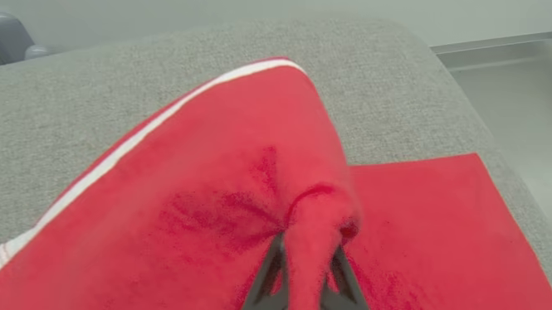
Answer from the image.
> What is the depth value of point column 383, row 273, in cm? Number only.
17.8
> For this image, determine the depth of point column 240, row 42. [cm] Number only.
30.9
> Give me the depth of point column 73, row 138. [cm] Number only.
24.7
> Distance of point column 4, row 186 from the lens, in cm? Number only.
22.7
> Depth to point column 75, row 60, please. [cm] Number only.
28.5
> Estimate the true distance between point column 73, row 138 and point column 352, row 141. [cm] Number only.
16.9
> If you stretched a string from point column 383, row 273 straight to point column 240, row 42, how long would it be, in cm? Number only.
20.2
> Is point column 139, row 62 more than 50 cm from where the picture was taken?
Nope.
